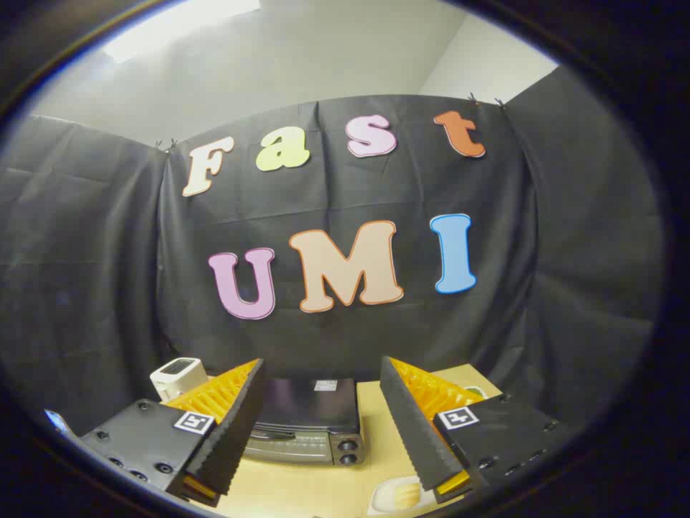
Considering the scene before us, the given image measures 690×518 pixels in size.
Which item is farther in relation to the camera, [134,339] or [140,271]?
[140,271]

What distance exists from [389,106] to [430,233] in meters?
0.676

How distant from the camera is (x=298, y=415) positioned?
350mm

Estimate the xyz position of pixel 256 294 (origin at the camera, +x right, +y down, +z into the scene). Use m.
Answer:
(-0.323, 0.149, 0.814)

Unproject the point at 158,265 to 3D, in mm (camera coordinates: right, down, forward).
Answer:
(-884, 23, 865)

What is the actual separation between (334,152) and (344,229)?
0.356m

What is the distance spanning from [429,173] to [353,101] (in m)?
0.530

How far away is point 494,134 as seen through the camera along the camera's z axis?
750mm

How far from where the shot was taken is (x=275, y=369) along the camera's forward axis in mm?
801

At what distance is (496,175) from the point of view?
0.749 meters

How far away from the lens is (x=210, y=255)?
840 millimetres

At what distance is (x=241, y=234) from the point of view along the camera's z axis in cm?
82.8

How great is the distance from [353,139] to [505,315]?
3.224 ft

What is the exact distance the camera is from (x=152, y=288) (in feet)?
2.700

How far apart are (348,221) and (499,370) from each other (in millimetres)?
958

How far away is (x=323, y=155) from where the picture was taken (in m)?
0.820

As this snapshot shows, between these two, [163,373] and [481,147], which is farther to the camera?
[481,147]

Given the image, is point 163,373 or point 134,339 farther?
point 134,339

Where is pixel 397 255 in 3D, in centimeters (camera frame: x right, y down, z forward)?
(17.6, -1.6, 77.2)

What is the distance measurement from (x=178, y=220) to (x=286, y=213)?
54.9 centimetres

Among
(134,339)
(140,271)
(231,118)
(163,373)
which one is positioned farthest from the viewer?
(231,118)

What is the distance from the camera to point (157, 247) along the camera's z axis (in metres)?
0.881

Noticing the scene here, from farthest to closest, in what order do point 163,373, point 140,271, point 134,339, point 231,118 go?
point 231,118
point 140,271
point 134,339
point 163,373
